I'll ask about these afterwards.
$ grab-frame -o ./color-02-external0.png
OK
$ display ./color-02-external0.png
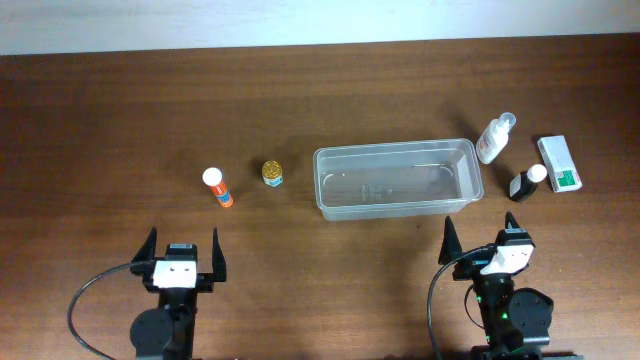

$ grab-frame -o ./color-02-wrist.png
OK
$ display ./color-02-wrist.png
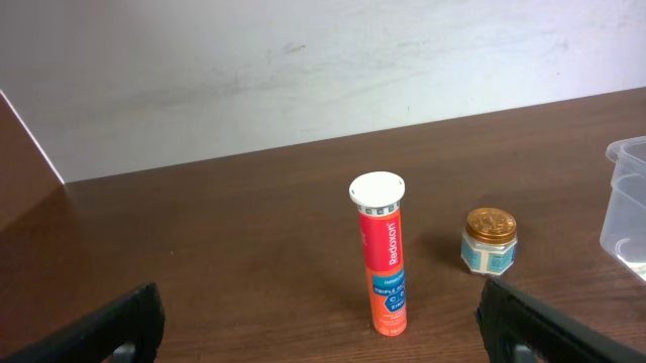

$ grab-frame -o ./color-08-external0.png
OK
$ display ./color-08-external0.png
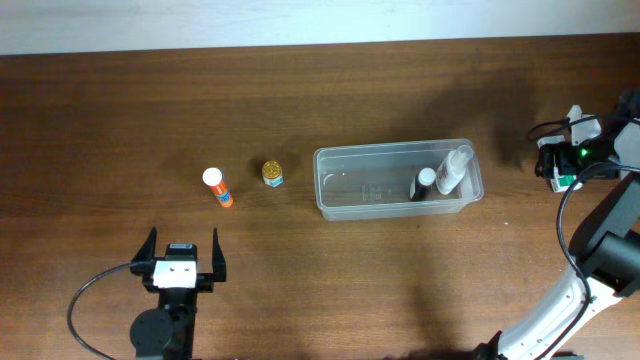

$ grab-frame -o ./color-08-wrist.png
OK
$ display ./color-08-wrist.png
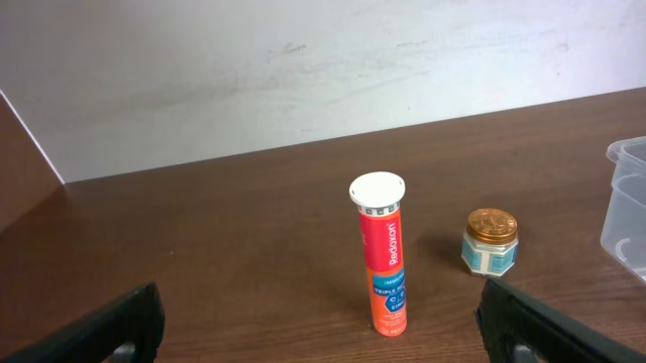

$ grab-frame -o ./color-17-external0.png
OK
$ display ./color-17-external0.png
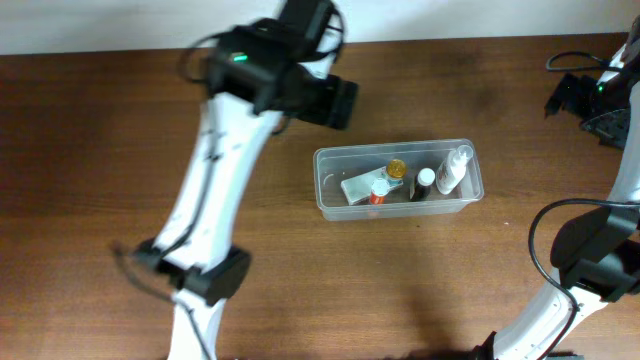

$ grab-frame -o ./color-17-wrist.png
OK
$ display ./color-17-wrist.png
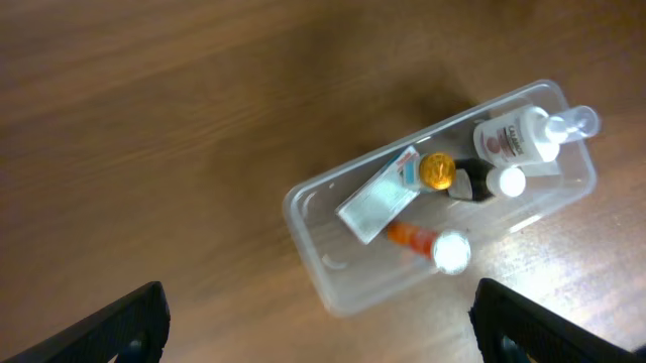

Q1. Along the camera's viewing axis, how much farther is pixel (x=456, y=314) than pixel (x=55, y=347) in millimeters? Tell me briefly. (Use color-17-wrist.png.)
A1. Looks like 370 millimetres.

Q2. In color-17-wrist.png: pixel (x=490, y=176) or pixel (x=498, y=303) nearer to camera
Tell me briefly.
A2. Pixel (x=498, y=303) is the nearer one.

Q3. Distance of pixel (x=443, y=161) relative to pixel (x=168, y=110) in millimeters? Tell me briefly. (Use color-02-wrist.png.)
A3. approx 494 millimetres

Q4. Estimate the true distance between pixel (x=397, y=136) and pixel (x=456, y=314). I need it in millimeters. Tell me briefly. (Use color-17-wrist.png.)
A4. It's about 247 millimetres.

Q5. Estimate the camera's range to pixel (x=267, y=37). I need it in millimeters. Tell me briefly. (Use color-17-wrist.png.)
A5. That's 415 millimetres.

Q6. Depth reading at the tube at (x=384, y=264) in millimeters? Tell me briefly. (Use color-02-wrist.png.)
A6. About 217 millimetres.

